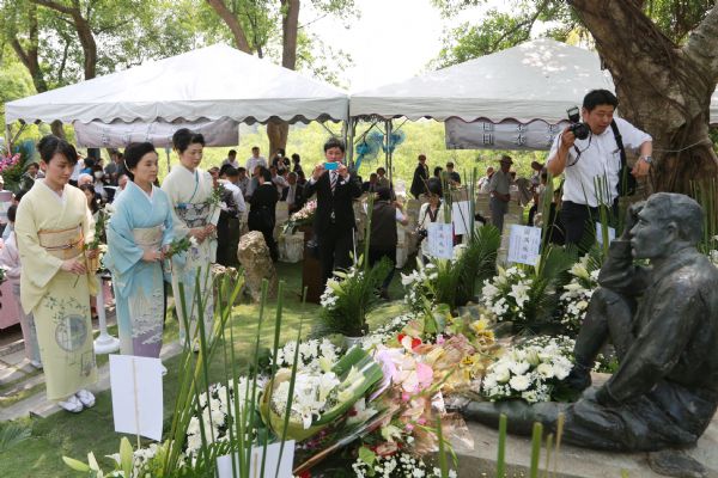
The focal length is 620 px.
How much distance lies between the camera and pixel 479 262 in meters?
4.26

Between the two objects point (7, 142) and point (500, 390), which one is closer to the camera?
point (500, 390)

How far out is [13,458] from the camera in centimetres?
320

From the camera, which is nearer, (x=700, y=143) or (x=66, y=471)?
(x=66, y=471)

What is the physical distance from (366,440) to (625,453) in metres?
0.96

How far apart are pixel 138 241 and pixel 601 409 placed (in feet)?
9.38

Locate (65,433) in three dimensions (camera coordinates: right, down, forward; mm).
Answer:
(-1659, 1098, 3484)

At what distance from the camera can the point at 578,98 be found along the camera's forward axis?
6.17 meters

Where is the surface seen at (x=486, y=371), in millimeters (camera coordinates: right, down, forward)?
(564, 585, 2732)

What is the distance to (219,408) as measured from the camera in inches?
85.2

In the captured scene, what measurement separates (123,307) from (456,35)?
1148 centimetres

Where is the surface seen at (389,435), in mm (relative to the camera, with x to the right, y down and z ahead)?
(103, 666, 2088)

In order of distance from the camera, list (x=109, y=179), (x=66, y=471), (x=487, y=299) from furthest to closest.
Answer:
1. (x=109, y=179)
2. (x=487, y=299)
3. (x=66, y=471)

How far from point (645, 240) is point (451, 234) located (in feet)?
5.81

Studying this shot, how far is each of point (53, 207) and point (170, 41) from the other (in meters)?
18.3

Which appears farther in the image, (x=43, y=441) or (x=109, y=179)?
(x=109, y=179)

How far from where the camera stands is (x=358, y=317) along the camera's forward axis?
12.2 feet

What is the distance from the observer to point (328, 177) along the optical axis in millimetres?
5438

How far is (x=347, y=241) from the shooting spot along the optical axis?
18.3 feet

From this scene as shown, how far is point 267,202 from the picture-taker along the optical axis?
7.60m

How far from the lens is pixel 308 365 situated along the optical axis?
251 cm

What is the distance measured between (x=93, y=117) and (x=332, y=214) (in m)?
3.30

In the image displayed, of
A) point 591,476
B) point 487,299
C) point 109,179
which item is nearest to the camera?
point 591,476
